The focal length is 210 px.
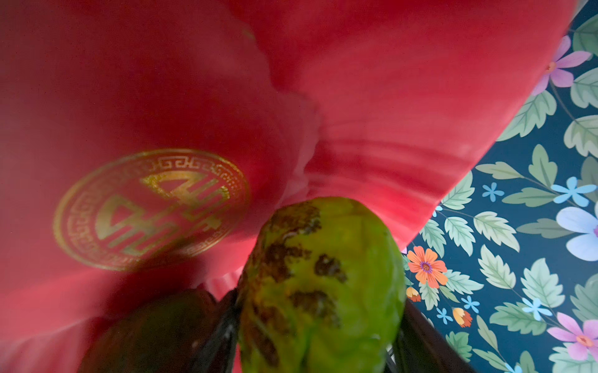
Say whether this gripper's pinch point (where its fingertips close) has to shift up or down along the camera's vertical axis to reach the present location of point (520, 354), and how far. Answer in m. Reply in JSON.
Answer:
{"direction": "down", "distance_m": 0.225}

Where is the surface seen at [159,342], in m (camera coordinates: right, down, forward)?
(-0.057, 0.057, 0.080)

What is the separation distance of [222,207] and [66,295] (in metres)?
0.059

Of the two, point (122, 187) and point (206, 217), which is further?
point (206, 217)

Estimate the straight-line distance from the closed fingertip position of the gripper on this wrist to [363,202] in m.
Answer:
0.056

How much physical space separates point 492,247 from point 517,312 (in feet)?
0.338

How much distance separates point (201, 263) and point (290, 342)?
6.6 cm

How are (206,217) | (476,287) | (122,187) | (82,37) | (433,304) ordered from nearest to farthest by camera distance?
1. (82,37)
2. (122,187)
3. (206,217)
4. (476,287)
5. (433,304)

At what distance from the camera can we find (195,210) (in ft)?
0.272

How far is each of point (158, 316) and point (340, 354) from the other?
2.99 inches

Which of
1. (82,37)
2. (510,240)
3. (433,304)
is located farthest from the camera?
(433,304)

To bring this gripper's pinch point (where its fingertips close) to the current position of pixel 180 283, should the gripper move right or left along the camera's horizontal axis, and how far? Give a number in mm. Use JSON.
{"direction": "left", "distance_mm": 66}

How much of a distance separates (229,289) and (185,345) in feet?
0.160

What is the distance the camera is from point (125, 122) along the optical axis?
53mm

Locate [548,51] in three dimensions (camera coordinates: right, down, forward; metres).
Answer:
(0.063, -0.032, 0.055)

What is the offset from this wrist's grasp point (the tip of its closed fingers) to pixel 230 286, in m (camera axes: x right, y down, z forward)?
(-0.049, 0.011, 0.036)

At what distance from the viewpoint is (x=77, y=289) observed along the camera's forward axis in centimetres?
7.6

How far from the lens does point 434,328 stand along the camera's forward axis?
68 mm

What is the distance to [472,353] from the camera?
416 millimetres

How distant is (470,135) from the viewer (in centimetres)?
8.4

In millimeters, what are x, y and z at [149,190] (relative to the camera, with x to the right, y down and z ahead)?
(-51, 3, 68)

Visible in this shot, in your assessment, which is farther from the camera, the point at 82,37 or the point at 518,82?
the point at 518,82

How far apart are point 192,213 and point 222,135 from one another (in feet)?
0.113

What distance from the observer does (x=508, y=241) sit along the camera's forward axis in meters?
0.338

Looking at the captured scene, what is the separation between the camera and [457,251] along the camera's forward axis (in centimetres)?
40.1

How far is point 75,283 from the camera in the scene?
0.241ft

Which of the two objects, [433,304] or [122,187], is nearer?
[122,187]
